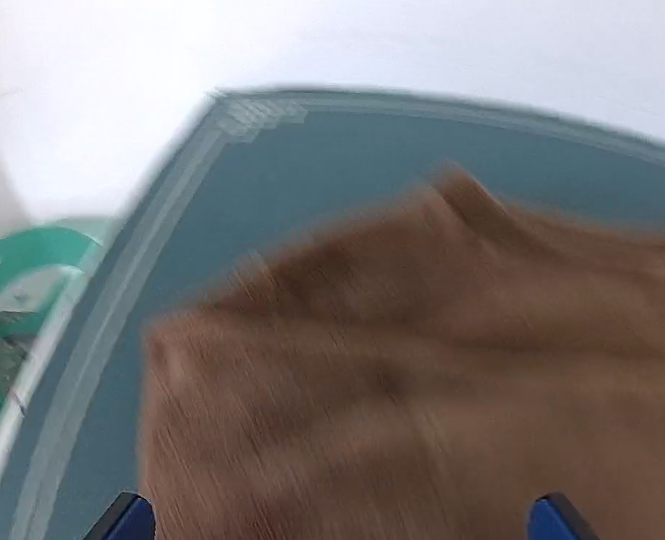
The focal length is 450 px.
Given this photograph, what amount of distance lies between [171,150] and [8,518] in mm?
307

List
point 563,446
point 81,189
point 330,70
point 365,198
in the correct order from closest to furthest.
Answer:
point 563,446 < point 365,198 < point 330,70 < point 81,189

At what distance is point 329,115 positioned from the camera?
0.388m

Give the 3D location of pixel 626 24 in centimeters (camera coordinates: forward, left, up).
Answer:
(30.3, -26.0, 24.4)

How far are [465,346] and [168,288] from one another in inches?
6.58

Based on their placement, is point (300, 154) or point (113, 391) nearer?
point (113, 391)

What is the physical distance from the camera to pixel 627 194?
12.20 inches

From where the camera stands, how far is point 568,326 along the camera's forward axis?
0.206 metres

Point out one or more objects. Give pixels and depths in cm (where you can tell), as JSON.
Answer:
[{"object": "brown fleece garment", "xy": [495, 453]}, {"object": "table", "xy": [333, 161], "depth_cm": 33.4}]

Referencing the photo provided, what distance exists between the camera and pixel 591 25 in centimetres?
31.5

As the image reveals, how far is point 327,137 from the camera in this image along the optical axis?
0.359 meters

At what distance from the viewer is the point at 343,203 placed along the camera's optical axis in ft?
0.974

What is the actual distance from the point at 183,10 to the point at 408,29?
21.0cm

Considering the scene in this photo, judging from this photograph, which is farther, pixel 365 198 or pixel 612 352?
pixel 365 198

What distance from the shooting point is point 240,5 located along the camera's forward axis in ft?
1.190

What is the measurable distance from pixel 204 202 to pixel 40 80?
0.334 m

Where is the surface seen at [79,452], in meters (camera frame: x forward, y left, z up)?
(0.179, 0.124, -0.082)

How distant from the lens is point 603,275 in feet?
0.718
